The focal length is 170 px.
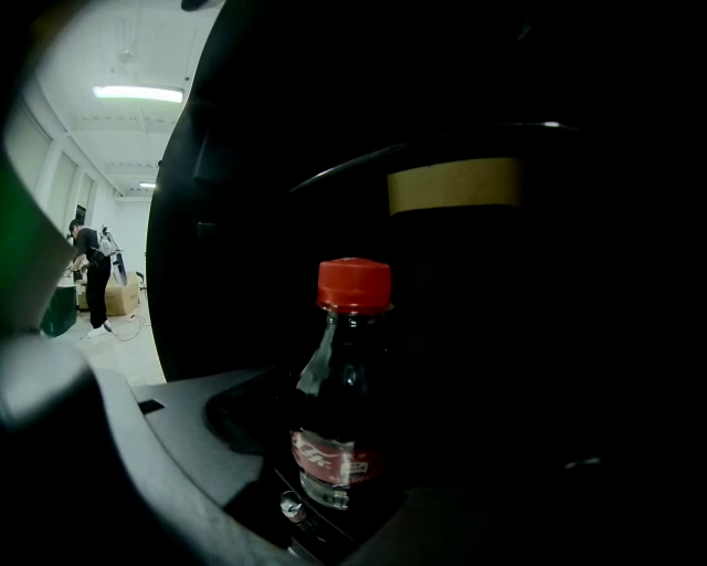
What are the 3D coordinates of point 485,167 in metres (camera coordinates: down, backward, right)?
(-0.067, -0.072, 0.079)

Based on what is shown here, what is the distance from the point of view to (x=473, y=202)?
0.08m

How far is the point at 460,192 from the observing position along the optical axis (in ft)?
0.28

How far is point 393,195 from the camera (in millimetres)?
117

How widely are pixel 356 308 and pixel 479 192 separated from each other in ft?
0.33

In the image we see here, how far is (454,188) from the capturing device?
8.5 centimetres

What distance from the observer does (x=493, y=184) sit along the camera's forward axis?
7.3 cm

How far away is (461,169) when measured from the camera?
0.262 feet

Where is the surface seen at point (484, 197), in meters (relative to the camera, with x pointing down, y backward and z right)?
(-0.050, -0.078, 0.079)

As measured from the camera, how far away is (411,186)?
0.10 m

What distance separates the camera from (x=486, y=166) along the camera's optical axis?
2.80 inches

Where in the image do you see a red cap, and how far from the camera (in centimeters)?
(356,284), 8.3 centimeters

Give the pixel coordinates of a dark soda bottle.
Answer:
[344, 386]
